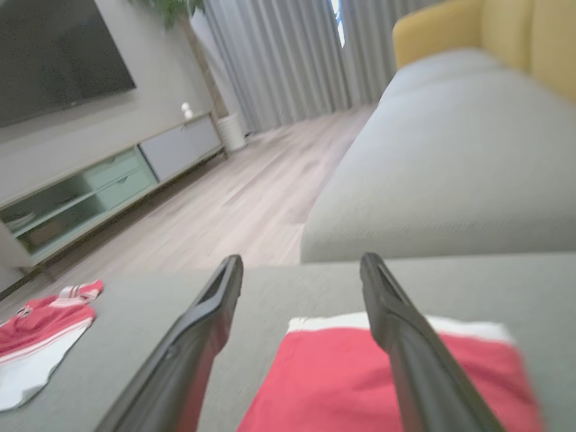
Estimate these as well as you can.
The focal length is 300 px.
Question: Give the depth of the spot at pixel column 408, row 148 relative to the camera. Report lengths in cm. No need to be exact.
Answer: Roughly 64 centimeters from the viewpoint.

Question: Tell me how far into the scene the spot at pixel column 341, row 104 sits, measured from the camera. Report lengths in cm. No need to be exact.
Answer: About 346 centimeters from the camera.

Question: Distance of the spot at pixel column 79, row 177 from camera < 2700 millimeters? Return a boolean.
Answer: true

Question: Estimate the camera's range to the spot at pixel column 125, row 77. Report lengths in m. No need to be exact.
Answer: Looks like 2.51 meters.

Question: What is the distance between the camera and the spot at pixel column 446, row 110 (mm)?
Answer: I'd estimate 790 millimeters.

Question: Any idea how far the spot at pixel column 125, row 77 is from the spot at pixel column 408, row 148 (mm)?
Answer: Approximately 2639 millimeters.

